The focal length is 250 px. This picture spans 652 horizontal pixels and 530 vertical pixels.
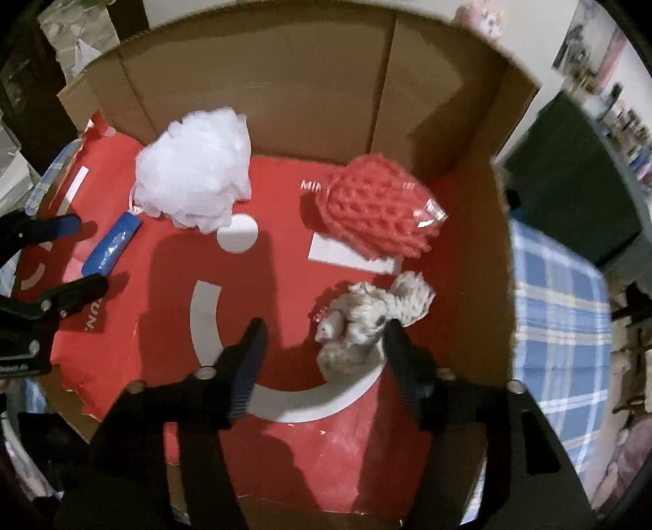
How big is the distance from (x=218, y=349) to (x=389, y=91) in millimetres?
193

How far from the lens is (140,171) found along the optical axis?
126 mm

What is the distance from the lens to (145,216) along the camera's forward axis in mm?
181

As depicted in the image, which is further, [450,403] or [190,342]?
[190,342]

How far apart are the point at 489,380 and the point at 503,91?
0.149 metres

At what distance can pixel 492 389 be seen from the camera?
0.212 feet

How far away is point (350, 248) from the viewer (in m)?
0.176

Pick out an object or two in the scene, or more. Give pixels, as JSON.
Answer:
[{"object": "red mesh ball", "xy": [377, 212]}, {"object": "rope toy", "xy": [371, 318]}]

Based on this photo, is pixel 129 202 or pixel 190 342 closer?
pixel 190 342

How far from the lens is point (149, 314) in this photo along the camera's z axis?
0.490 feet

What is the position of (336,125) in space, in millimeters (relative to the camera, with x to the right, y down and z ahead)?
(9, -96, 161)

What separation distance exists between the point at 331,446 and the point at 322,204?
0.151m

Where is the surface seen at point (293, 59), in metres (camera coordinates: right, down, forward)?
(-0.019, -0.123, 0.117)

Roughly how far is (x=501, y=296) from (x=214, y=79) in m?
0.219

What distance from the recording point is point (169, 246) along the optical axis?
170 mm

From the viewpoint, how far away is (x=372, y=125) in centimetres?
15.4

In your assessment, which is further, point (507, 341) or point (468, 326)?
point (468, 326)

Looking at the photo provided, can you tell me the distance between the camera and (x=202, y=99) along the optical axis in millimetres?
152
